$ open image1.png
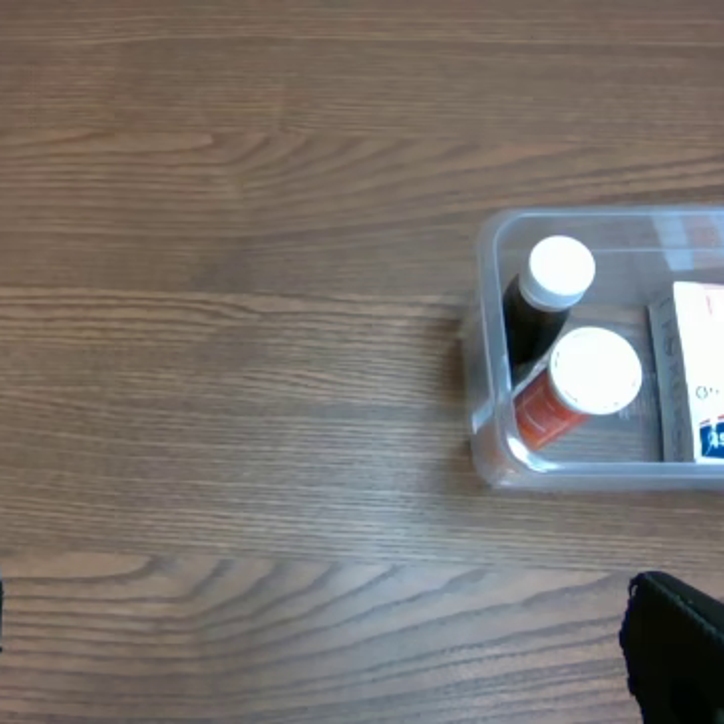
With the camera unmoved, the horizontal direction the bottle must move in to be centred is left.
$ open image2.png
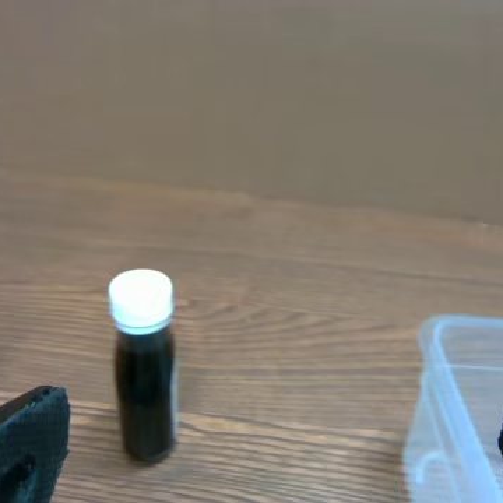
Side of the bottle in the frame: left.
